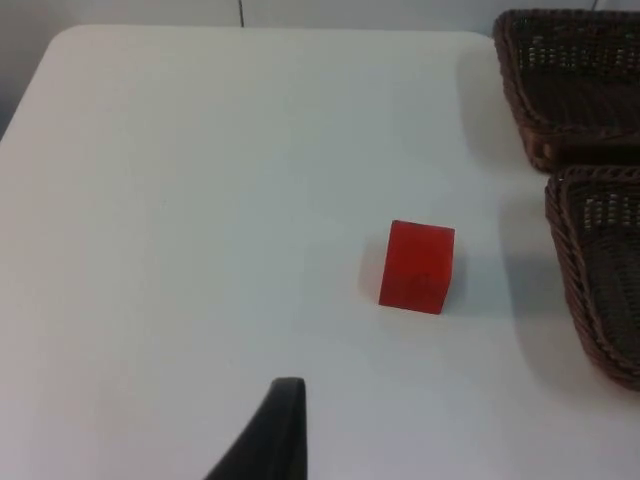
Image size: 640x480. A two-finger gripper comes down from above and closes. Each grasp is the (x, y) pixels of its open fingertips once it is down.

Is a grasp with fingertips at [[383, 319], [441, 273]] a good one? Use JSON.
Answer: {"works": false, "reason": "finger_hits_object"}

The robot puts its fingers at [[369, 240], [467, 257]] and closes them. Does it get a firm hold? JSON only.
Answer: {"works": true}

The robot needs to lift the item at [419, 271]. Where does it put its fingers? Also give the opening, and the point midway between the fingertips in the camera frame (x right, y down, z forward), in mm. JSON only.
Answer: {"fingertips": [[370, 265], [460, 279]], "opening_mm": 70, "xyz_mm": [70, 17, 477]}

